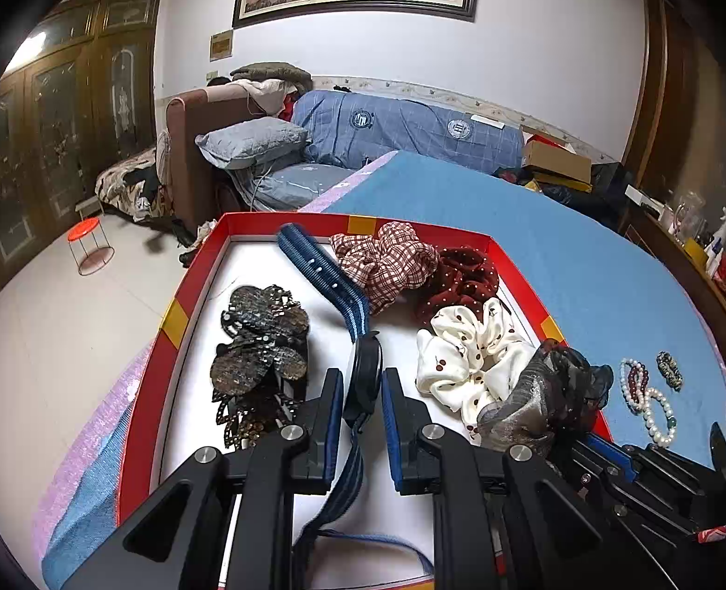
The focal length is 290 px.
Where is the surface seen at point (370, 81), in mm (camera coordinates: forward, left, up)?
(1556, -50, 1467)

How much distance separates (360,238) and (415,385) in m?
0.113

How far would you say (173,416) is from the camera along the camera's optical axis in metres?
0.118

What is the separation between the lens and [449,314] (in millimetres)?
163

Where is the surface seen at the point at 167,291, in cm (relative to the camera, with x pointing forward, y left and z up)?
(127.1, 104.5, 2.3)

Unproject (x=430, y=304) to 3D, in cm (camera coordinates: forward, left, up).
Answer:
(17.9, -4.3, -0.6)

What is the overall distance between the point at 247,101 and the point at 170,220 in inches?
36.19

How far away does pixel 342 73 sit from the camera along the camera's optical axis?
158.4 cm

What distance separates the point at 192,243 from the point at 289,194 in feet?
2.587

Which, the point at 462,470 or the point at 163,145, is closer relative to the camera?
the point at 462,470

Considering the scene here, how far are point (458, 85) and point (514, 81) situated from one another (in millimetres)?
373

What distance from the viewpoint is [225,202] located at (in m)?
1.518

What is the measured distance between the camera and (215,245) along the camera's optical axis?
20.7 cm

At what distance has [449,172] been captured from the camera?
0.545 m

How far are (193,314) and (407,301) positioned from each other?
0.147m

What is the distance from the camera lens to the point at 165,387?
0.120 m

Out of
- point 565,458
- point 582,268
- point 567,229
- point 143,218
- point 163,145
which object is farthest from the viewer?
point 143,218

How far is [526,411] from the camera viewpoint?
0.311 feet

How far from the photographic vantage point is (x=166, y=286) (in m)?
1.302

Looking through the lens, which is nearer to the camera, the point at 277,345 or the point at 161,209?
the point at 277,345

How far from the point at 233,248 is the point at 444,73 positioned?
74.75 inches

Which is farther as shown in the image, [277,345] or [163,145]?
[163,145]

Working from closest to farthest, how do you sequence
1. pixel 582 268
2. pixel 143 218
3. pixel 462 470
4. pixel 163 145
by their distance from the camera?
pixel 462 470
pixel 582 268
pixel 163 145
pixel 143 218
